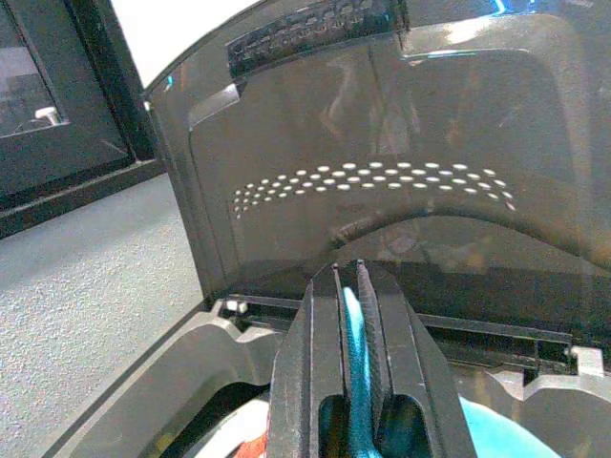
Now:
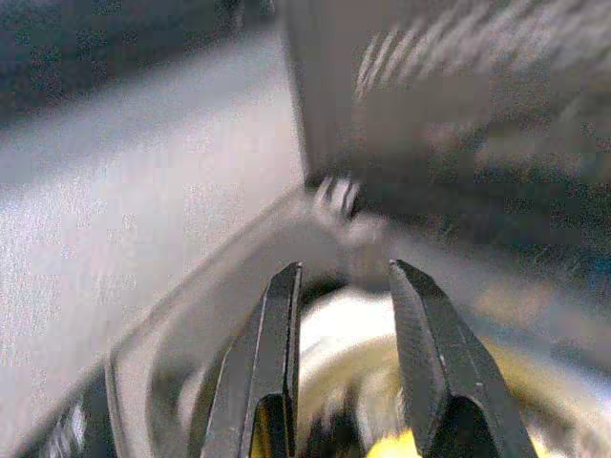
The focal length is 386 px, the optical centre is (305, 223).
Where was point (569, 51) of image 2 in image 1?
[362, 203]
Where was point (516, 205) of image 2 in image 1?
hidden
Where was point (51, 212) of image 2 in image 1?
out of view
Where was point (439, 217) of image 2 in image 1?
hidden
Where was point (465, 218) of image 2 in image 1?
hidden
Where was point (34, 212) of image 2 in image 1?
out of view
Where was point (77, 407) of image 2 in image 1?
out of view
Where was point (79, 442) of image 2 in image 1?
out of view
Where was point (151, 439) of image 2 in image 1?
out of view
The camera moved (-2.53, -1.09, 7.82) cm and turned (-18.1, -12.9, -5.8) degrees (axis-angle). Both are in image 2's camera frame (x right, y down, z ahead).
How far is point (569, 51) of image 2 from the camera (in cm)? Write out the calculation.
Same point in image 1: (362, 203)
Lens distortion: small
Without the rotation = (362, 203) rotated by (18.1, 12.9, 5.8) degrees = (472, 80)
Disparity in x = 472 - 569 = -97 px
Pixels from centre = 472 - 305 = 167 px
Depth = (focal length · move right - pixels from centre · move ahead) / disparity = (386 · (-2.53) - 167 · 7.82) / (-97) = (-976.58 - 1305.94) / (-97) = -2282.52 / (-97) = 23.5 cm
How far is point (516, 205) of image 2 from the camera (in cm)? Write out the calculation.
Same point in image 1: hidden, so can't triangulate
Depth ≈ 30.1 cm
